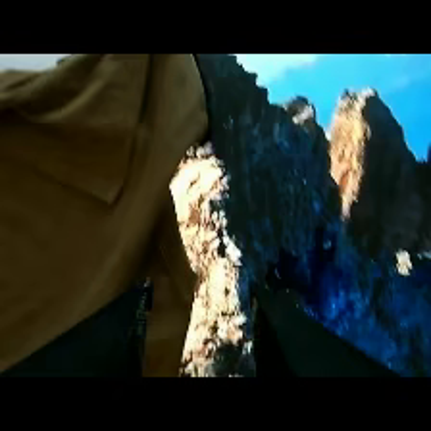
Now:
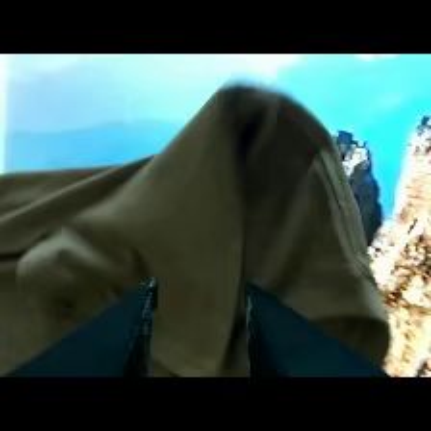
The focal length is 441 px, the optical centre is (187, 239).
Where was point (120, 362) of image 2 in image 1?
on the gripper
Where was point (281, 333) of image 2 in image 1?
on the gripper
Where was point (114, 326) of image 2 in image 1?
on the gripper
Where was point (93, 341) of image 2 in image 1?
on the gripper
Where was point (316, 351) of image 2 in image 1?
on the gripper
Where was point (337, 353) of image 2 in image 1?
on the gripper
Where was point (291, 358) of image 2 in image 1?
on the gripper
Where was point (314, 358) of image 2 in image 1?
on the gripper
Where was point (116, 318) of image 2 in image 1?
on the gripper
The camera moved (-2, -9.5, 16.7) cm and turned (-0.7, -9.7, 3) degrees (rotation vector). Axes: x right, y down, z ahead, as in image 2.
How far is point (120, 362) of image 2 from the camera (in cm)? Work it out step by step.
Match in image 1: it moves with the camera, so can't triangulate
Estimated depth ≈ 11.4 cm
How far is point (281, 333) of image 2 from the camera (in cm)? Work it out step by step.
Match in image 1: it moves with the camera, so can't triangulate
Estimated depth ≈ 12.1 cm
